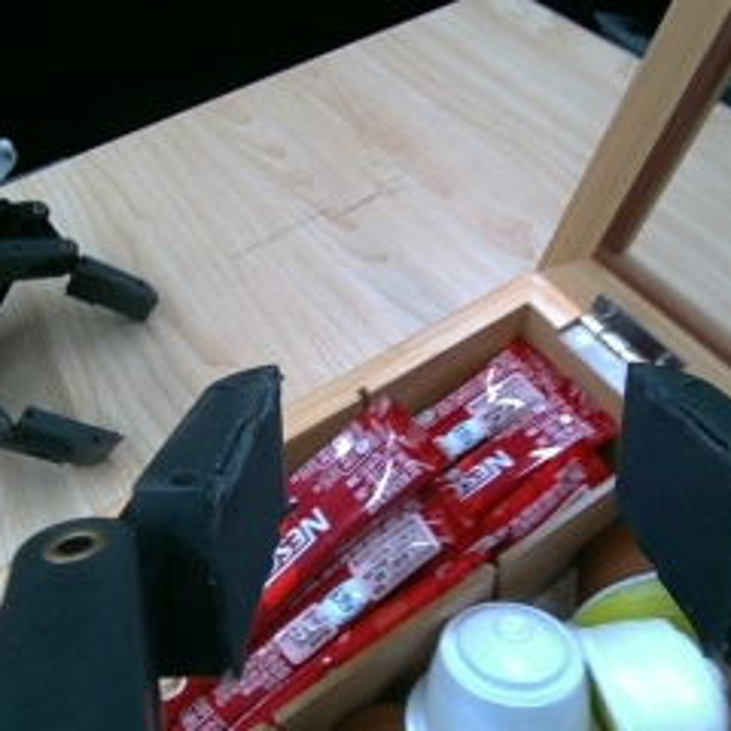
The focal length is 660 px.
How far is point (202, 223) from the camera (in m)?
0.381
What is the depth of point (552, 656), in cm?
16.6
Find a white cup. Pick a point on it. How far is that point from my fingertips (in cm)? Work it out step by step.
Where the fingertips would meet: at (450, 416), depth: about 11.2 cm
White cup: at (504, 680), depth: about 16.0 cm
Ahead = object depth - fingertip depth = 16.0 - 11.2 = 4.8 cm
Right of the fingertips: about 1.7 cm
Down from the fingertips: about 6.8 cm
Distance = sqrt(ahead^2 + right^2 + down^2) = sqrt(4.8^2 + 1.7^2 + 6.8^2) = 8.5 cm
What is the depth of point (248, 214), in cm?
38.2
